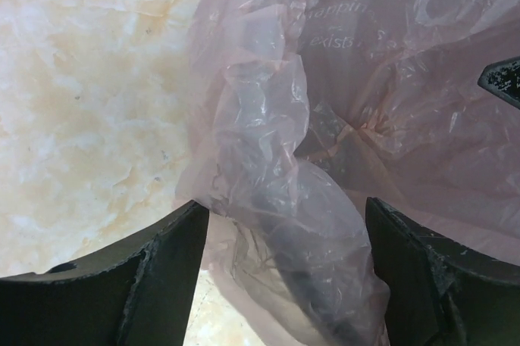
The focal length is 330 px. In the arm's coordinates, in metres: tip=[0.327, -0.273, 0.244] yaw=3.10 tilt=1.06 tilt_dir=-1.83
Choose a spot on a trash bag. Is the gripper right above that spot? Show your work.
Trash bag: pixel (346, 114)
Spot straight below the gripper: (211, 210)
Offset right in the image ≈ 0.126 m
Offset up in the image ≈ 0.100 m
Image right, in the arm's axes = (cos(yaw), sin(yaw)) = (cos(3.10), sin(3.10)) = (-0.999, 0.042)
Image up, in the arm's axes = (-sin(yaw), cos(yaw)) = (-0.042, -0.999)
Move = offset right * image right + offset up * image up = 0.126 * (-0.999, 0.042) + 0.100 * (-0.042, -0.999) = (-0.130, -0.095) m
Goal = tip + move = (0.327, -0.273) + (-0.130, -0.095) = (0.197, -0.368) m
Length of the move = sqrt((-0.130)^2 + (-0.095)^2) = 0.161 m
Lined up (within 0.02 m)? 0.161 >= 0.02, so no
